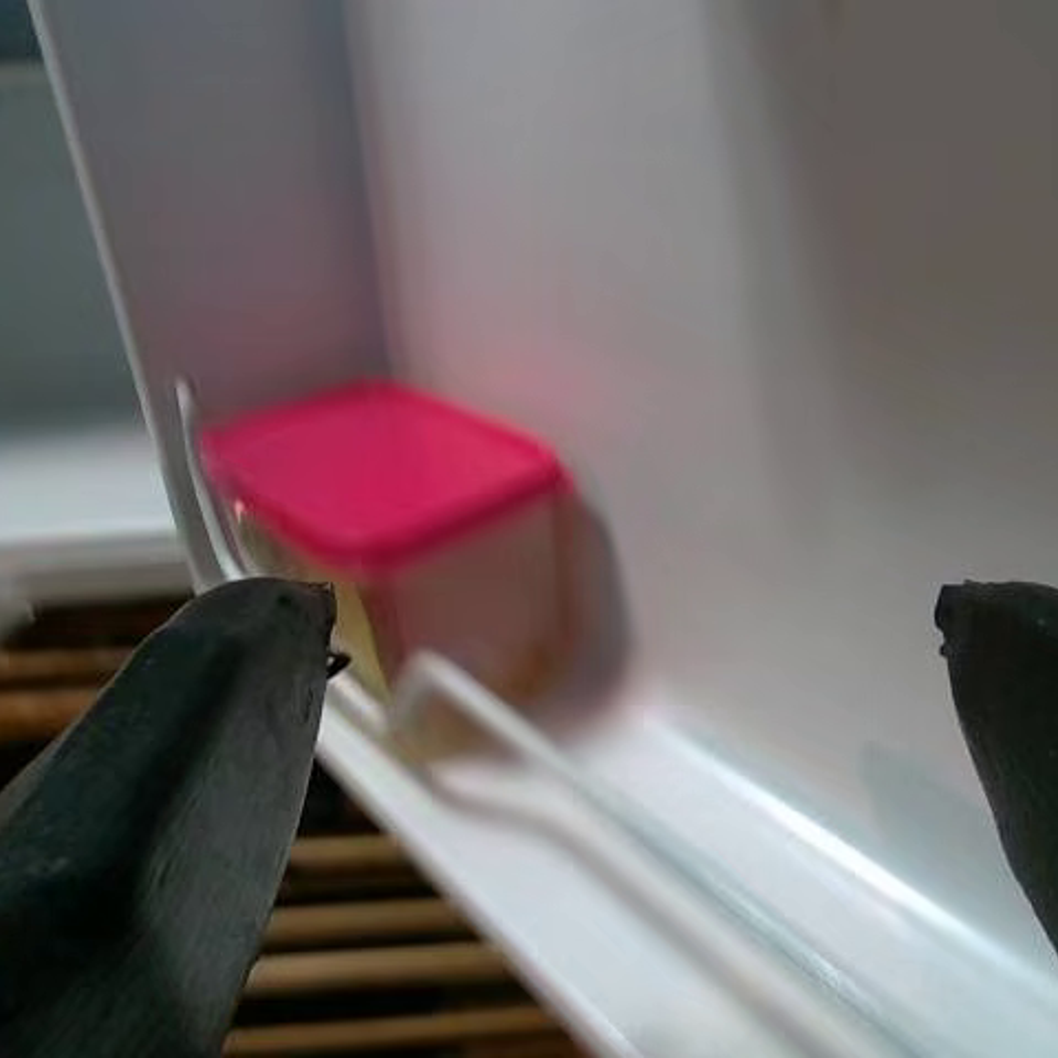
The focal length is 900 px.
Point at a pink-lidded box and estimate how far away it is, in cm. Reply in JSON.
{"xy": [419, 538], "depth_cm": 19.5}
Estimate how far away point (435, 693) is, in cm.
20.7
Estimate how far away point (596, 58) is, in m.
0.171
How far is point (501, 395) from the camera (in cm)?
23.6
